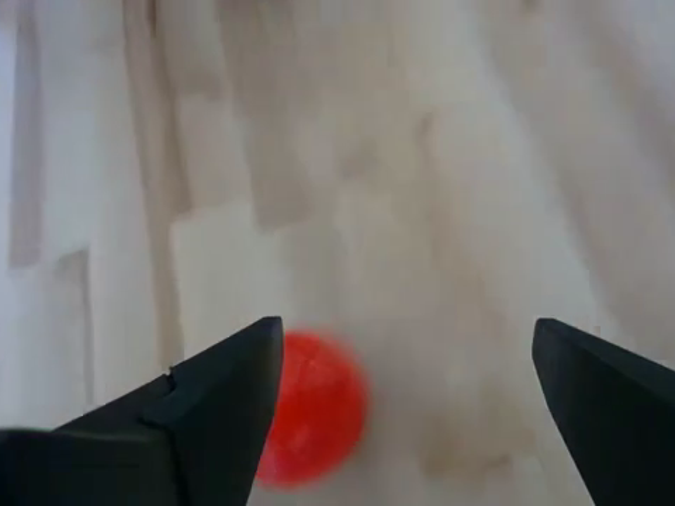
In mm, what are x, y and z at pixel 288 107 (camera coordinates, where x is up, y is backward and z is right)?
(78, -246, -26)

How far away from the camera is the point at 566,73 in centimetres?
22.1

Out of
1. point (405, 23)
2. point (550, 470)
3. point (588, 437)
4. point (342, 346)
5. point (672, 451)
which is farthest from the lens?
point (405, 23)

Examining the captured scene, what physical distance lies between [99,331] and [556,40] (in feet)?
0.884

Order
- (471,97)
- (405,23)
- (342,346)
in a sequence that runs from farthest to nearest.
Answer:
(405,23) → (471,97) → (342,346)

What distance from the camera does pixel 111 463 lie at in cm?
4.8

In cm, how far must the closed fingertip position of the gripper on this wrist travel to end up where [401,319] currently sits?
8.6

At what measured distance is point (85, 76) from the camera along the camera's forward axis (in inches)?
11.16

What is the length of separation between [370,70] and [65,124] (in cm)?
17.8

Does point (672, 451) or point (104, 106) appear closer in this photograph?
point (672, 451)

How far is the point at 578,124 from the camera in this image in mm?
210

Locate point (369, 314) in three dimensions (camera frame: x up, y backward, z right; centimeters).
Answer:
(-2.7, -19.7, 1.4)

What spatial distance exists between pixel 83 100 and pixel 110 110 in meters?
0.021

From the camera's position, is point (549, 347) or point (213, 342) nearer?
point (549, 347)

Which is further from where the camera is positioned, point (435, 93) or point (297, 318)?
point (435, 93)

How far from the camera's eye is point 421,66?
23.9 cm

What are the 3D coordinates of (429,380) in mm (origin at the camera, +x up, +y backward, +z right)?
(-52, -182, 38)

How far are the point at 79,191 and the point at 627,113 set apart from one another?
11.08 inches

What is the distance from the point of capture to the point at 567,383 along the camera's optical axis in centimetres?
8.8

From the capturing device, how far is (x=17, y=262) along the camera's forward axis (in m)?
0.242

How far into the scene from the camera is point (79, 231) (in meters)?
0.242

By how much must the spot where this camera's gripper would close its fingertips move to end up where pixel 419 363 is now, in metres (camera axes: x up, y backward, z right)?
(-0.025, -0.077, 0.016)

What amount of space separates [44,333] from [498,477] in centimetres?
21.3

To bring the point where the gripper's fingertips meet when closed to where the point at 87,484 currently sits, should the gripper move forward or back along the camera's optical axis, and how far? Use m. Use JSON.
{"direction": "back", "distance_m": 0.064}

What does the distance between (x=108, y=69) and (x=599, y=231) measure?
28.5 centimetres

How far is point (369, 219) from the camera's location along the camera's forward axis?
0.699 feet

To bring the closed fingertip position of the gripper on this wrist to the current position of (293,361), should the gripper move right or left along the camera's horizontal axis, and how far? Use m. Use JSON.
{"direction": "left", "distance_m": 0.033}
